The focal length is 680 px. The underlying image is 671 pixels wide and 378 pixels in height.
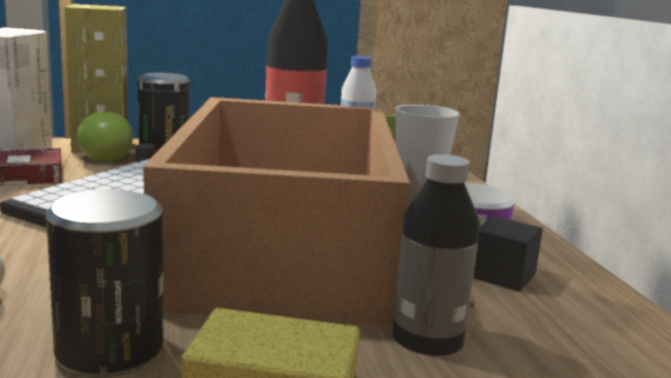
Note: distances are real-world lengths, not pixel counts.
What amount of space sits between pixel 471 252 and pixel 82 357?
275 mm

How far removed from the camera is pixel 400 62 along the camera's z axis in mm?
2589

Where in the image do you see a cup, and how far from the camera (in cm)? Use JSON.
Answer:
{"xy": [423, 139], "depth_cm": 81.8}

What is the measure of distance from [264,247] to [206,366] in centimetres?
13.2

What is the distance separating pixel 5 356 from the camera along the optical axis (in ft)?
1.55

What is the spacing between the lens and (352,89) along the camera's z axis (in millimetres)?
992

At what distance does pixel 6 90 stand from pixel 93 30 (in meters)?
0.14

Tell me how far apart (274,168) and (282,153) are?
2.1cm

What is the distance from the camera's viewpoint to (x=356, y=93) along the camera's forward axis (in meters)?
0.99

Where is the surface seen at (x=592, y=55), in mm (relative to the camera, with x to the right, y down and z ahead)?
(344, -179, 918)

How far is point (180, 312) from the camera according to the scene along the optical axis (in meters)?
0.55

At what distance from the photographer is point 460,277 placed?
1.628 feet

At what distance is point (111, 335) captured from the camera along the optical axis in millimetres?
444

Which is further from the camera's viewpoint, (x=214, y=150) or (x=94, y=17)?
(x=94, y=17)

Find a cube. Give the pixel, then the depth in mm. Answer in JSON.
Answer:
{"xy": [507, 252], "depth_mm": 623}

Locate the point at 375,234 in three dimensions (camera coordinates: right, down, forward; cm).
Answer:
(3.1, 3.5, 52.7)

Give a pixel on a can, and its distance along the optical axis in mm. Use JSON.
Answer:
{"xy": [162, 107], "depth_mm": 964}

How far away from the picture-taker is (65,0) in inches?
103.62

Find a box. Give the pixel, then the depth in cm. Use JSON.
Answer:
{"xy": [95, 63], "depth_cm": 94.2}
